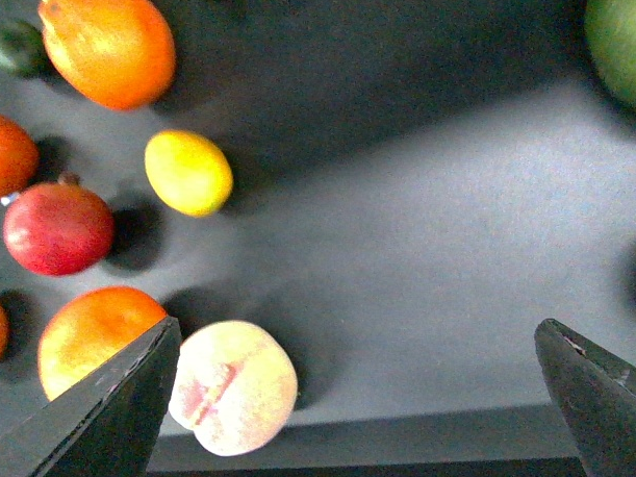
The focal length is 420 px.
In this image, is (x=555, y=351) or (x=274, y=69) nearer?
(x=555, y=351)

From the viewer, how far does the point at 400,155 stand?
0.28 m

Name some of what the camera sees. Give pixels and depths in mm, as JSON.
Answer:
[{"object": "green fruit", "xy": [622, 32], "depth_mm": 193}, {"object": "red apple", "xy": [56, 228], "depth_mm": 328}, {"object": "pale peach", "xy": [234, 385], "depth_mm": 244}, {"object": "lemon", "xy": [187, 172], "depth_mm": 298}]

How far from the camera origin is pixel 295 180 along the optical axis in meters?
0.32

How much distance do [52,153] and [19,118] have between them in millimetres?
82

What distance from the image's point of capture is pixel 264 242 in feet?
1.05

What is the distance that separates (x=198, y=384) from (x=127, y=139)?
26.1cm

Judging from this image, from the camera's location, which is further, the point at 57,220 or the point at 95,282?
the point at 95,282

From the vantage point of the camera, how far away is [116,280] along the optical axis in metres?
0.39

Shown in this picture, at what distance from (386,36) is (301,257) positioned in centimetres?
16.9

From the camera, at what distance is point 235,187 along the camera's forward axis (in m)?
0.34

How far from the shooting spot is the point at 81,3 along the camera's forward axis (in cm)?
30.7

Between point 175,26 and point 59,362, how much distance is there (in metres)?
0.30

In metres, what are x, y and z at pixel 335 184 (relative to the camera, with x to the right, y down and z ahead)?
(0.013, -0.039, 0.300)

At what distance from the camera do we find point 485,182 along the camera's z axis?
255 millimetres

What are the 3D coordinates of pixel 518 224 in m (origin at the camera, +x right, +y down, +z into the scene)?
(0.119, -0.008, 0.245)

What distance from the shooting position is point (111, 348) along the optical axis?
0.28m

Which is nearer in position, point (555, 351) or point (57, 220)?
point (555, 351)
